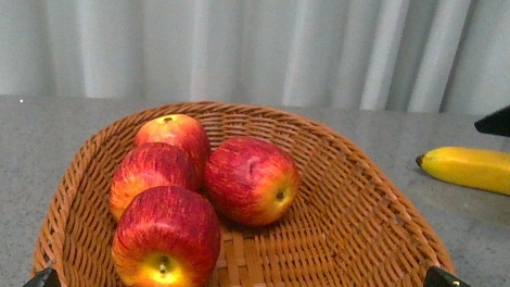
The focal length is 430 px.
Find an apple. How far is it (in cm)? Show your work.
Location: (166, 244)
Opposite edges: (118, 225), (215, 263)
Apparent span = √((215 − 118)² + (263 − 225)²) = 104 px
True span ≈ 6.2 cm
Depth = focal length × true span ÷ apparent span = 430 × 6.2 ÷ 104 = 25.6 cm
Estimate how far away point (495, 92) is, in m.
0.637
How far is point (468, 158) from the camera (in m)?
0.443
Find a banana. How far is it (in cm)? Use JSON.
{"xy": [489, 174], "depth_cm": 43.3}
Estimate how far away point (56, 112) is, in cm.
59.6
